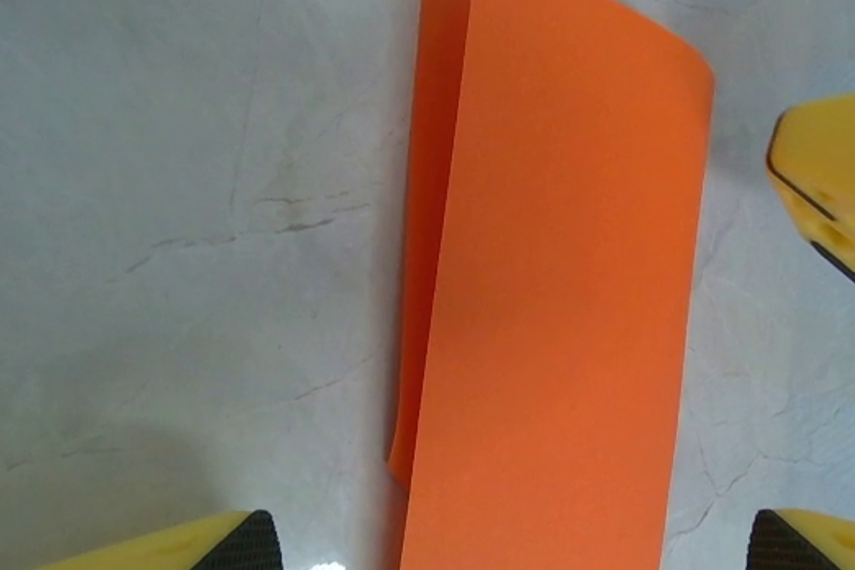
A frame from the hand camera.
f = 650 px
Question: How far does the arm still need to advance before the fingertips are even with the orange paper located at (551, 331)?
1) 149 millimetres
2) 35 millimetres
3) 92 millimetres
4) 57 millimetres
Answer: 4

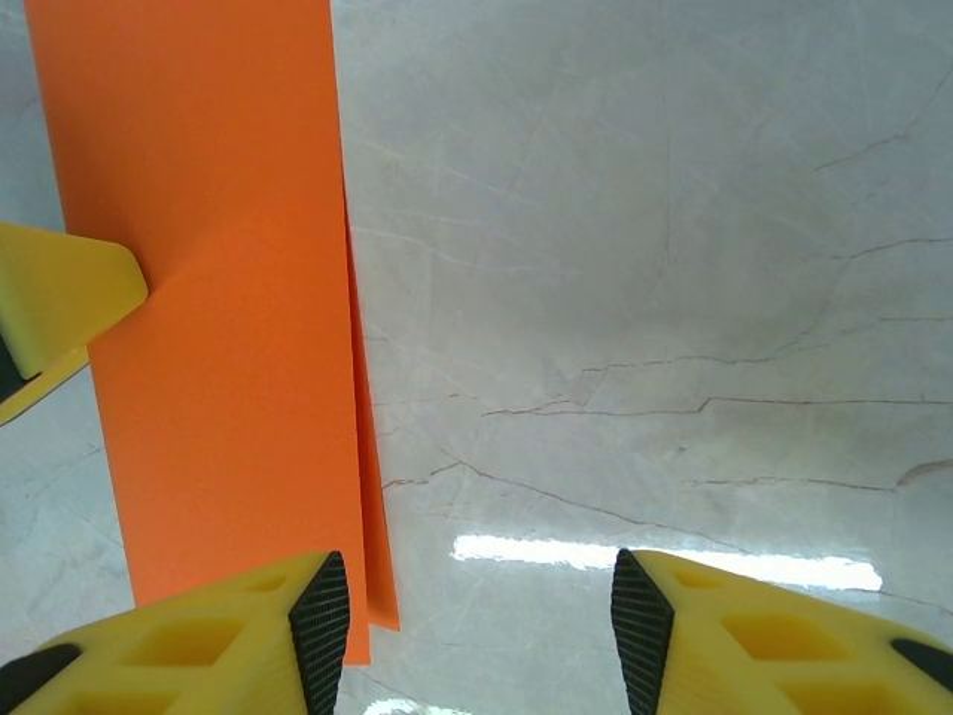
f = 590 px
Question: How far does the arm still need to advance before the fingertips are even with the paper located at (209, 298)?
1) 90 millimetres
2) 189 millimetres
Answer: 1

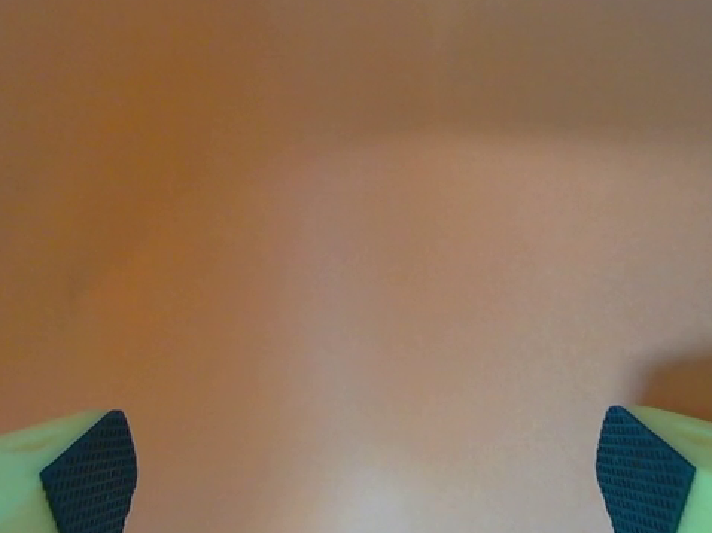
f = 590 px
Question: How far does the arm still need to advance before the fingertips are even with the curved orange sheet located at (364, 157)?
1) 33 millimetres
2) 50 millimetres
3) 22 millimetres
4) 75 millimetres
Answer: 2

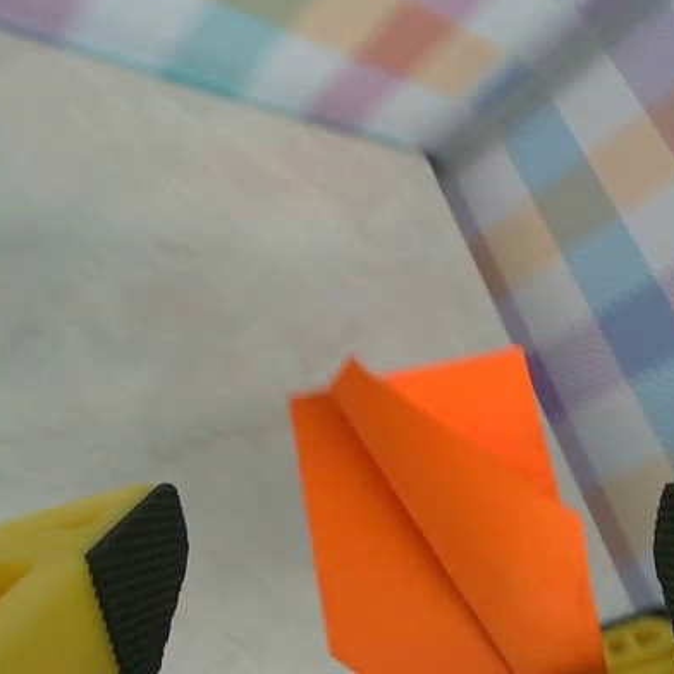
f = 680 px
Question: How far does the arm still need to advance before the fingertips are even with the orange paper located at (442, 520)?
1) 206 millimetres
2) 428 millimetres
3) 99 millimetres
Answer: 3

